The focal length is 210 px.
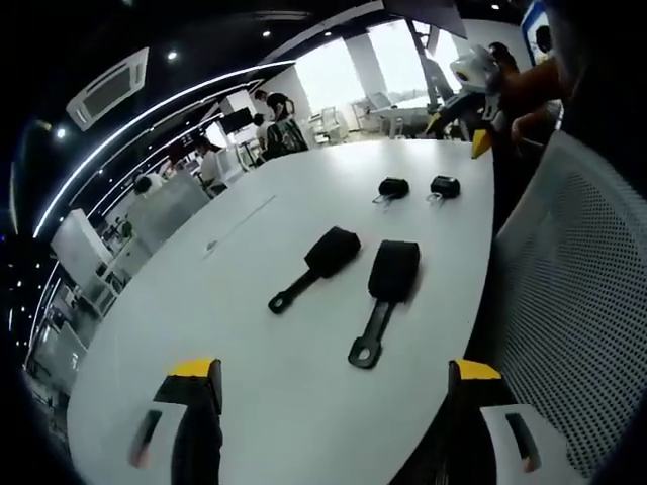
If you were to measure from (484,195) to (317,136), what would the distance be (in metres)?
4.287

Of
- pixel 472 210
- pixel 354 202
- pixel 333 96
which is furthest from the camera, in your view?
pixel 333 96

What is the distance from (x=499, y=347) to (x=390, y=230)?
23.4 centimetres

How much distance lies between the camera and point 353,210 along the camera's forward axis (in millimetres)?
406

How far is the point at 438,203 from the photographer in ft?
1.129

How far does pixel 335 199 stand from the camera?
1.514 feet

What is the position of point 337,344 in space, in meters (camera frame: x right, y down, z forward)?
(0.004, 0.097, 0.225)

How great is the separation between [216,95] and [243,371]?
6.342m

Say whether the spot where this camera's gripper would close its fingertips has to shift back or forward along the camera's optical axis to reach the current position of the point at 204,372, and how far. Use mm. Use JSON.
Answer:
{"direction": "back", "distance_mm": 40}

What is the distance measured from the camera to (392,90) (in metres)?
2.843

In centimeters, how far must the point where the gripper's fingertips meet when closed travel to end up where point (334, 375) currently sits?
10.5

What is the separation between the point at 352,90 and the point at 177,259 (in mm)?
4316

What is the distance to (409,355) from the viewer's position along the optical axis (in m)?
0.190

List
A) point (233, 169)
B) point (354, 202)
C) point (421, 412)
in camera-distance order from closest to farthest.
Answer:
1. point (421, 412)
2. point (354, 202)
3. point (233, 169)

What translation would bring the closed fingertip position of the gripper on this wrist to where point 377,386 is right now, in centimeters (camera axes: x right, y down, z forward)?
(3.9, 6.6, 6.2)

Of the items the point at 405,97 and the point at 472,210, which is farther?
the point at 405,97

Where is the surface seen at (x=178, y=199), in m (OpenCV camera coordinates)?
(-0.847, -0.315, 0.913)

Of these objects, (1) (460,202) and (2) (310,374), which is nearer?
(2) (310,374)

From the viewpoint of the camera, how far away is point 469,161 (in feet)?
1.404

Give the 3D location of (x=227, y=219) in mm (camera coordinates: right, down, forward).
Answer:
(-330, -117, 603)

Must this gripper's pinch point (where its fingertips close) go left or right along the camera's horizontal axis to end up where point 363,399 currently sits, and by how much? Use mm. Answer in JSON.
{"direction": "right", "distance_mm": 25}

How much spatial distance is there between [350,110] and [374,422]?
462.4 cm

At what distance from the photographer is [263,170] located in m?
0.922

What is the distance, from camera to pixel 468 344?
17.5 cm

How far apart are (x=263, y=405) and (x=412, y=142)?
0.782m

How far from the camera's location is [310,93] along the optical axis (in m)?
3.618
